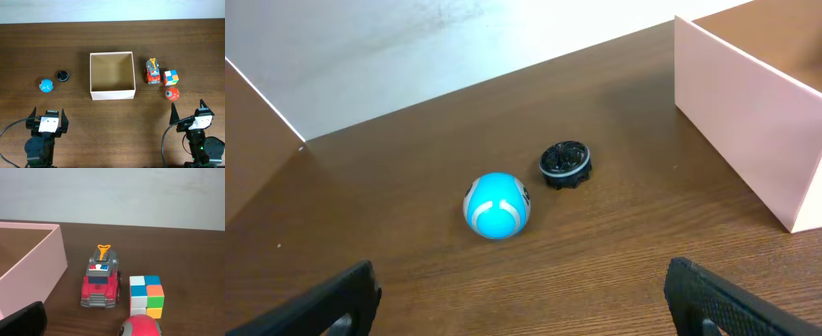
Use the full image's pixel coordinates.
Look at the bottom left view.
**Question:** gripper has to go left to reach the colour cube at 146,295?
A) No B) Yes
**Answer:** A

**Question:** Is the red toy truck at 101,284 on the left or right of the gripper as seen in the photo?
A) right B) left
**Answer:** B

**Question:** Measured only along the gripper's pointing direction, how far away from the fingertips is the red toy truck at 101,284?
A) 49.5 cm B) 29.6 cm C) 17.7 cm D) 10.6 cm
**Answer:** C

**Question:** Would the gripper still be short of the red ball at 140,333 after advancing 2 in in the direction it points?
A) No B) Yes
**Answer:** B

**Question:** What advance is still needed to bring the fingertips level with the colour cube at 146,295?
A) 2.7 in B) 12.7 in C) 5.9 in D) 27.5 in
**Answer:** C

